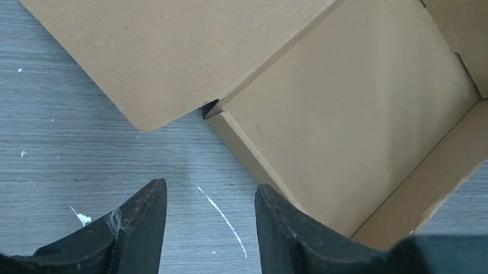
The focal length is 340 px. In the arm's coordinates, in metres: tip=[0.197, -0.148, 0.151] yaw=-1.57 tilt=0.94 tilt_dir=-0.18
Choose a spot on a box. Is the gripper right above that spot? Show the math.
Box: pixel (339, 48)
Spot straight below the gripper: (168, 171)
Error right in the image ≈ 0.160 m
Error up in the image ≈ 0.118 m
Image right, in the arm's axes = (cos(yaw), sin(yaw)) = (cos(-1.57), sin(-1.57)) = (0.001, -1.000)
Image up, in the arm's axes = (-sin(yaw), cos(yaw)) = (1.000, 0.001)
Move = error right × image right + error up × image up = 0.160 × (0.001, -1.000) + 0.118 × (1.000, 0.001) = (0.118, -0.160) m
Target = tip + move = (0.197, -0.148) + (0.118, -0.160) = (0.315, -0.308) m
Length of the move = √(0.118² + (-0.160)²) = 0.199 m
Lined up (within 0.02 m)? 0.199 ≥ 0.02, so no
